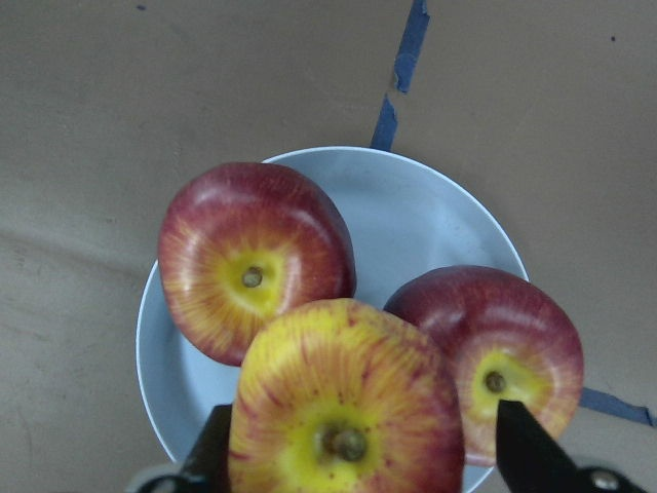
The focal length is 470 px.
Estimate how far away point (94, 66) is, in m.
0.223
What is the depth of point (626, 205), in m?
0.235
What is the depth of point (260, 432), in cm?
11.2
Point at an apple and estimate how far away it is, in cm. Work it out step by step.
Location: (254, 245)
Opposite edges: (166, 302), (331, 201)
Apparent size = sqrt((331 - 166)**2 + (302 - 201)**2) = 193 px
Real size ~ 6.9 cm
Depth = focal length * real size / apparent size = 470 * 6.9 / 193 = 16.8 cm
